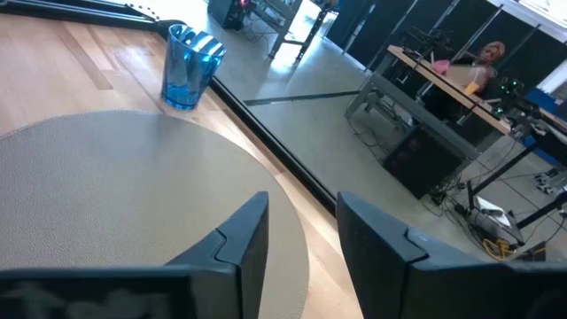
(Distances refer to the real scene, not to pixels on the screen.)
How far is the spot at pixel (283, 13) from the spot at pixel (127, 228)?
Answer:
350 cm.
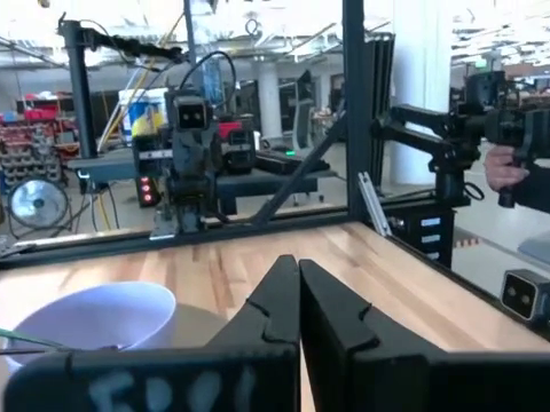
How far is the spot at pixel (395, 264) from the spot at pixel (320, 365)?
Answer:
41 cm.
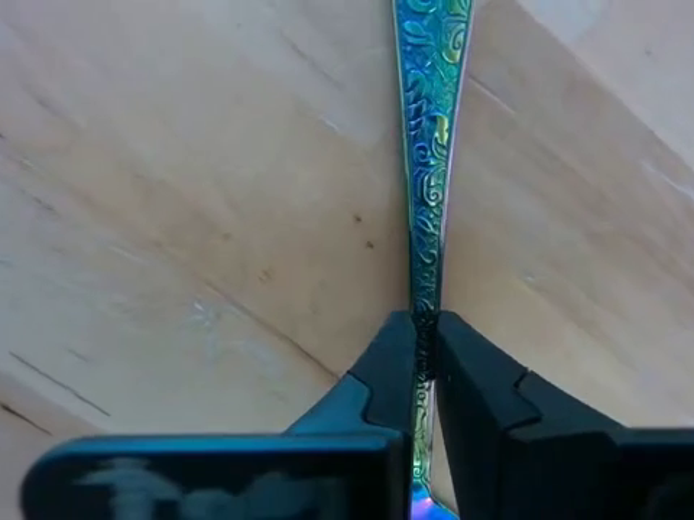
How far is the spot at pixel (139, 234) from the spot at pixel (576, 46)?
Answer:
10 cm.
